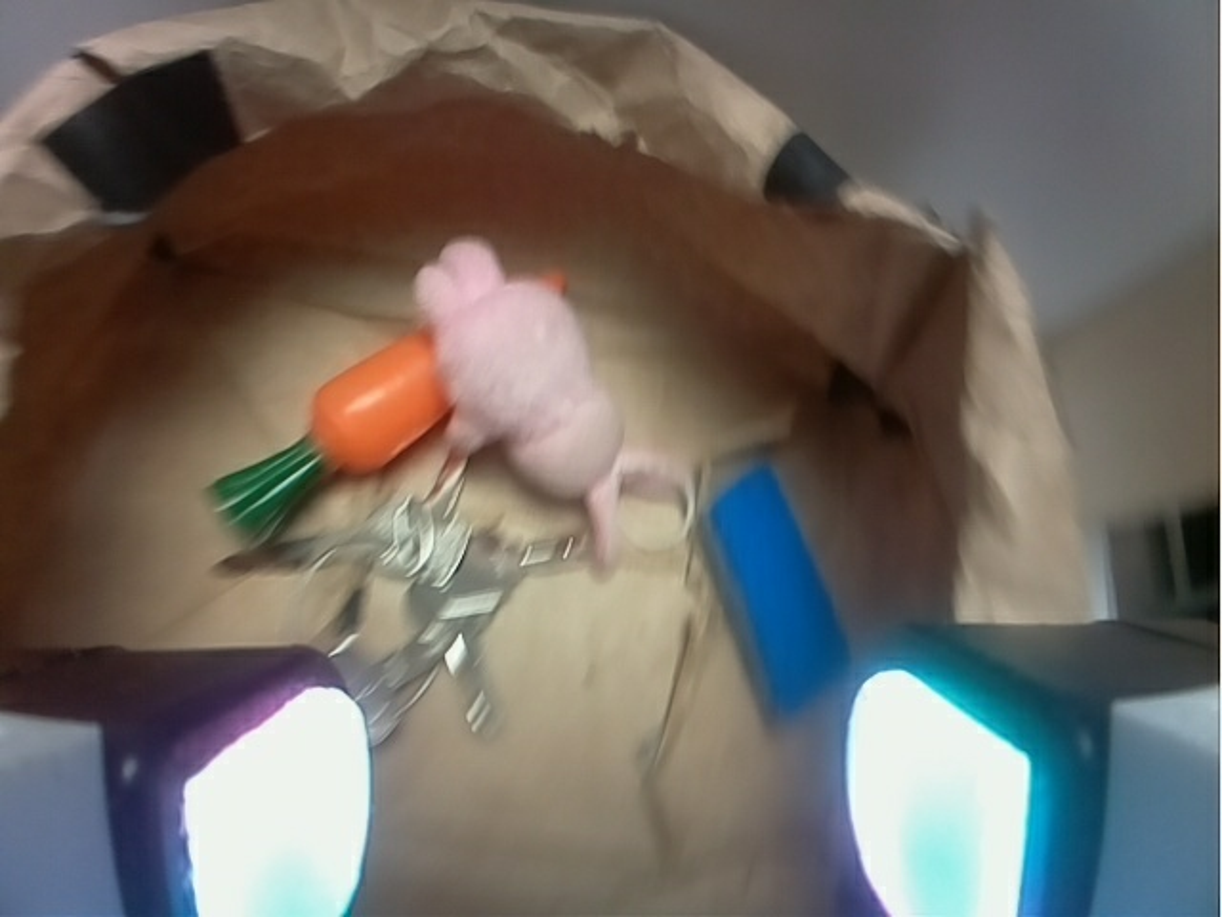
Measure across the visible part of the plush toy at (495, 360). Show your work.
True span ≈ 8.8 cm
Endpoints: (416, 277), (620, 491)
Span in the image = √((620 - 416)² + (491 - 277)²) = 296 px
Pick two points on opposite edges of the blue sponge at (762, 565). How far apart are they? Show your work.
True span ≈ 6.6 cm
Endpoints: (733, 486), (812, 697)
Span in the image = √((812 - 733)² + (697 - 486)²) = 225 px
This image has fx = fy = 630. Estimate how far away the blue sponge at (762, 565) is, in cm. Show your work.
Depth = focal length × true span / span in the image = 630 × 6.6 / 225 = 18.5 cm
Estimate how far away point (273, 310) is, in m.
0.211
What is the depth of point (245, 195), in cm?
18.2
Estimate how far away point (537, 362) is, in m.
0.170
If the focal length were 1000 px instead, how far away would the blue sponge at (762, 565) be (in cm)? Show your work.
Depth = focal length × true span / span in the image = 1000 × 6.6 / 225 = 29.3 cm
